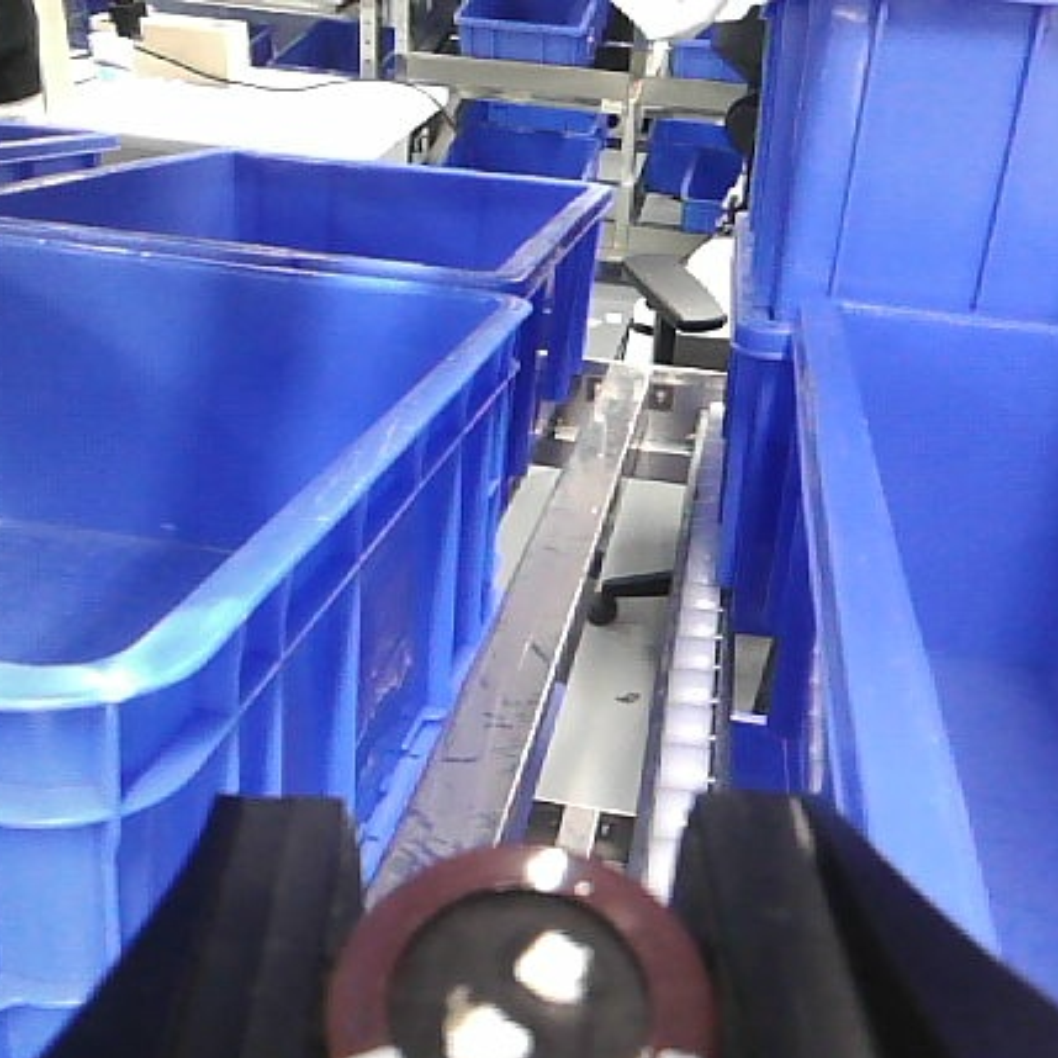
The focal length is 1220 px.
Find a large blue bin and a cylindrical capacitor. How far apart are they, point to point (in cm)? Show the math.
Large blue bin: at (156, 198), depth ~ 90.5 cm
Cylindrical capacitor: at (524, 1034), depth ~ 8.3 cm
Offset in the image plane ~ 39.3 cm
Depth offset = 90.5 - 8.3 = 82.2 cm
Total distance = sqrt(offset in the image plane**2 + depth offset**2) = sqrt(39.3**2 + 82.2**2) = 91.1 cm
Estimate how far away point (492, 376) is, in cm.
49.9
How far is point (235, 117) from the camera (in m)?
1.644
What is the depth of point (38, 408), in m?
0.642
